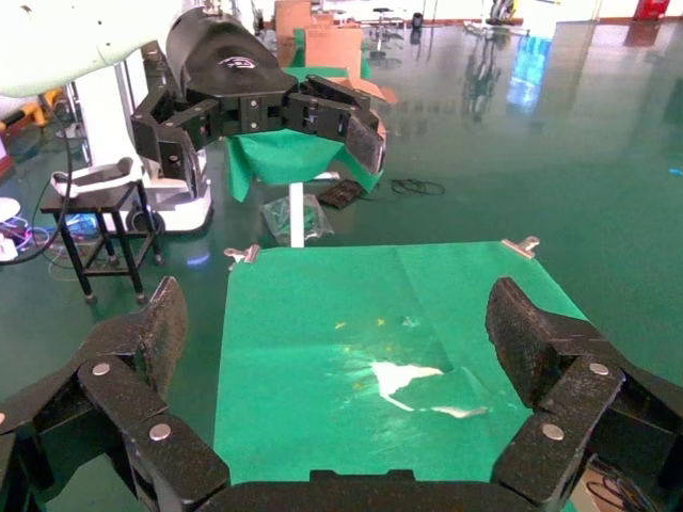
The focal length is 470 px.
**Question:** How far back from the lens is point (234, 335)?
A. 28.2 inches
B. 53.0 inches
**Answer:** A

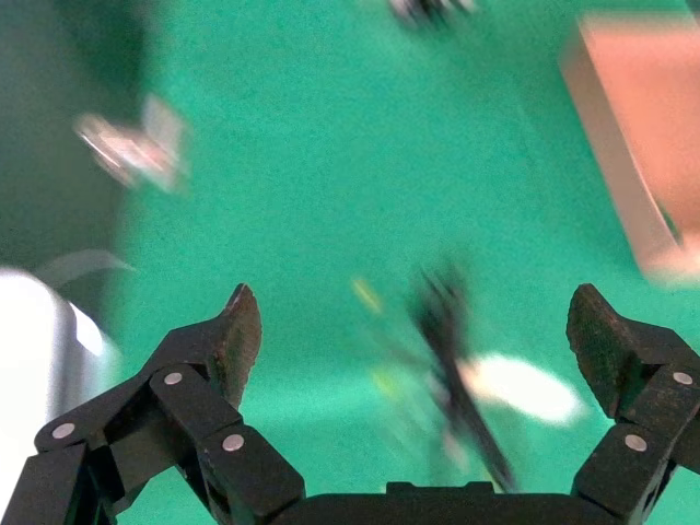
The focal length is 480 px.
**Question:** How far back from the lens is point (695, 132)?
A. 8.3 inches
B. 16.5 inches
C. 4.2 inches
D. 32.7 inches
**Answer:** B

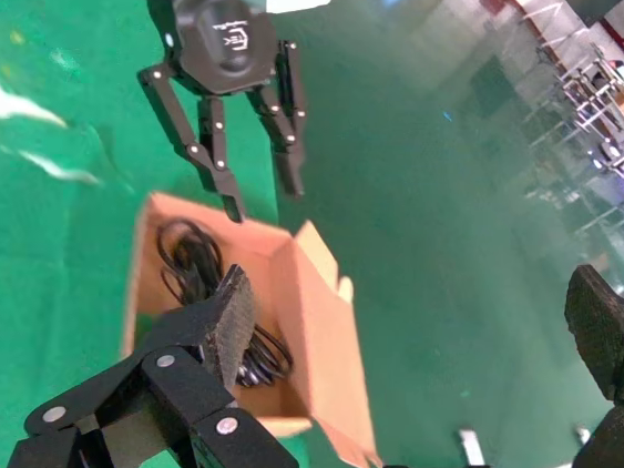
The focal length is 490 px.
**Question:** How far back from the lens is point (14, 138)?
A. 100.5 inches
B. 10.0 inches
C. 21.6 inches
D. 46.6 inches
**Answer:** C

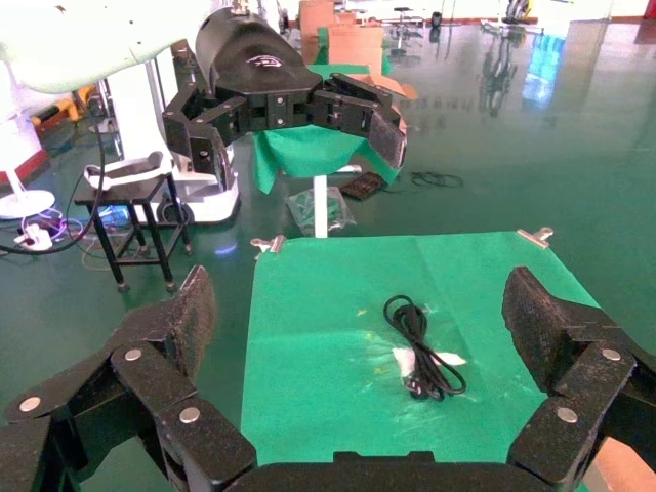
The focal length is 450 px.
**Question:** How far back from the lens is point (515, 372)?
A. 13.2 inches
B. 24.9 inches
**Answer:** B

